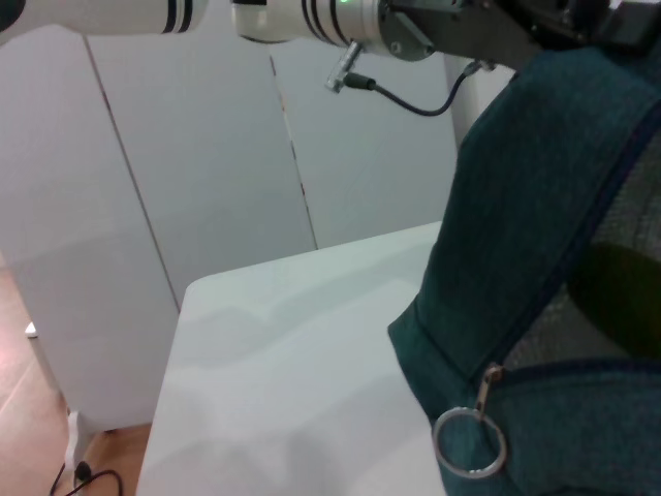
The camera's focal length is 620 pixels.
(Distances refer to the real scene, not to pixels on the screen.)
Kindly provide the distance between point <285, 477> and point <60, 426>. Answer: 5.4 feet
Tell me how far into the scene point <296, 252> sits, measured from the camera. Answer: 5.1 feet
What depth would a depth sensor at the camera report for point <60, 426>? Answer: 5.9 feet
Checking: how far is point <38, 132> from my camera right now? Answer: 4.5 feet
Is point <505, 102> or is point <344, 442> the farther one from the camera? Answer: Point <344, 442>
